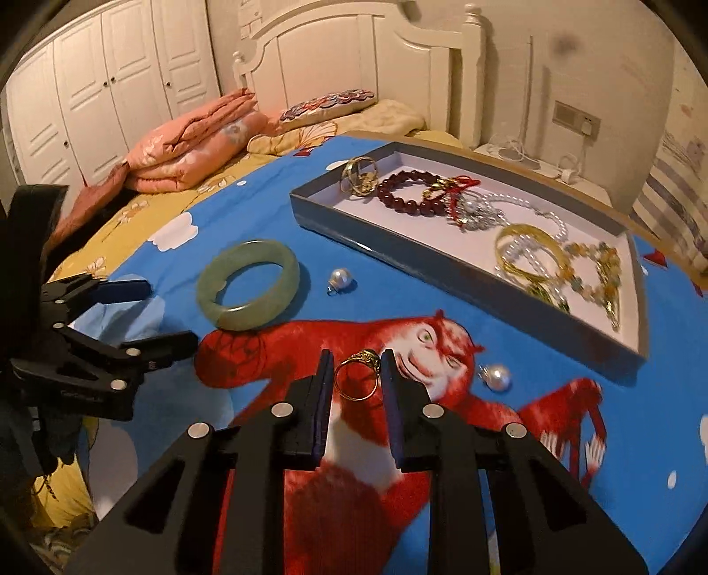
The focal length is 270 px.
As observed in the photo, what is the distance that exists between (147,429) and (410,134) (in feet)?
3.409

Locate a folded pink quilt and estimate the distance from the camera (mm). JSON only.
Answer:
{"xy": [190, 151], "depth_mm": 768}

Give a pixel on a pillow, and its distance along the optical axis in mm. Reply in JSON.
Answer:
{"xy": [327, 104], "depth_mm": 771}

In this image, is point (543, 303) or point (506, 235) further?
point (506, 235)

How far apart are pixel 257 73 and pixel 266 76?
102mm

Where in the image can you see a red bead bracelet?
[407, 197]

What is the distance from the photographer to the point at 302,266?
202 millimetres

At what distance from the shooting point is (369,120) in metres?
0.785

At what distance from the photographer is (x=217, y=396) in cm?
13.5

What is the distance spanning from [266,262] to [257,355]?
0.084 meters

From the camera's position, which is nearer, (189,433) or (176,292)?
(189,433)

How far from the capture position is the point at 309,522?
0.088 m

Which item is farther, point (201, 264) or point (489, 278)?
point (201, 264)

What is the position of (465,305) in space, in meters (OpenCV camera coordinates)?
(0.069, 0.008, 0.164)

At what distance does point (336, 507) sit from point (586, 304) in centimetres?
20.7

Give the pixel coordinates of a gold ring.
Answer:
[357,381]

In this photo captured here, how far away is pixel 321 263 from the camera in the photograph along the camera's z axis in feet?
0.664

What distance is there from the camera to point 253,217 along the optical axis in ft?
0.848

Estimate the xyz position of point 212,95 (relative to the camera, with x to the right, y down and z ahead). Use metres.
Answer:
(-1.145, -1.573, 1.532)

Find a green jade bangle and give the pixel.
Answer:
(246,285)

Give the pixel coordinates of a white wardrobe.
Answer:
(110, 80)

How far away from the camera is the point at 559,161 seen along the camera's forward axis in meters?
0.691

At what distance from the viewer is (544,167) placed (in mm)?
679
